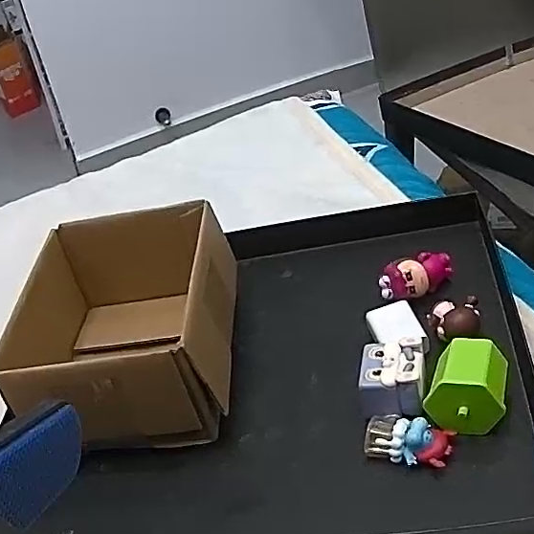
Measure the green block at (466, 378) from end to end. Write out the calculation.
True span ≈ 6.7 cm
Endpoints: (463, 434), (469, 339)
Apparent span = √((469 - 463)² + (434 - 339)²) = 95 px
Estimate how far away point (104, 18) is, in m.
1.72
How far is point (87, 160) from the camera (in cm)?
189.9
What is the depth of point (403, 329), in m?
0.56
